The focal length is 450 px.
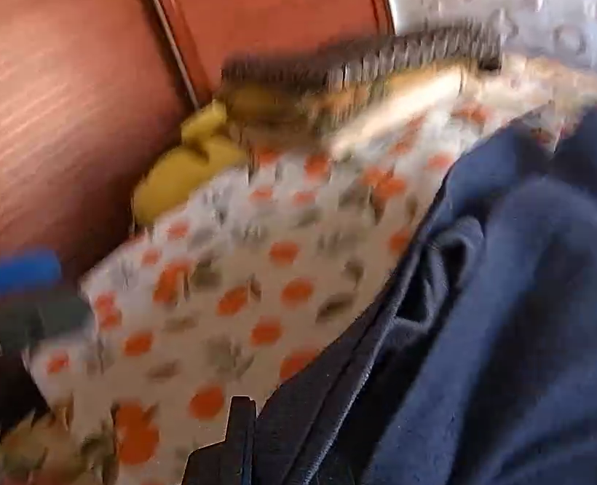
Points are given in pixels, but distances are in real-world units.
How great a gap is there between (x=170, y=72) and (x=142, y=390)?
0.747 meters

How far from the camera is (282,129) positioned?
0.466 meters

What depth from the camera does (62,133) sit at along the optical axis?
0.702 meters

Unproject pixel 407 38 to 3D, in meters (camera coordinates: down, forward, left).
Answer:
(-0.225, 0.448, -0.120)

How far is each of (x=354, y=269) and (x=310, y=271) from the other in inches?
1.08

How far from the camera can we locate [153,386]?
9.03 inches

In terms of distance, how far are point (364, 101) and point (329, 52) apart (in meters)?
0.063

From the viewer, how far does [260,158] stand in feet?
1.354

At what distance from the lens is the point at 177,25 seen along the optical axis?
796 millimetres

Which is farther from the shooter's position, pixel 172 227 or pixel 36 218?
pixel 36 218

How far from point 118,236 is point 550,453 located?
0.841 m

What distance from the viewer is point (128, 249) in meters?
0.348

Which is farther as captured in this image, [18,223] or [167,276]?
[18,223]

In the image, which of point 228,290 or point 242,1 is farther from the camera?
point 242,1

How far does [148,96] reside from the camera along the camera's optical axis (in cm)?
80.5

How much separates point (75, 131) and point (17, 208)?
17.0 cm

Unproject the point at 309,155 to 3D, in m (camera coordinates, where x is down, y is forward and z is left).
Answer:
(-0.077, 0.394, -0.010)

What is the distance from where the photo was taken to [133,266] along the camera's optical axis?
32.5 cm

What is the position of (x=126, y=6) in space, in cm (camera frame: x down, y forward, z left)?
(-45.0, 71.5, 30.7)

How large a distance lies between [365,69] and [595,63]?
1.802 meters

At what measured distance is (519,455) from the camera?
4.85 inches

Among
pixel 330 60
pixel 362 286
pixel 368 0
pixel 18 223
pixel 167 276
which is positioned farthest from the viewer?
pixel 368 0

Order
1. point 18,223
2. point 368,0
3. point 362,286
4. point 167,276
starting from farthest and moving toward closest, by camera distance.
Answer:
point 368,0 → point 18,223 → point 167,276 → point 362,286
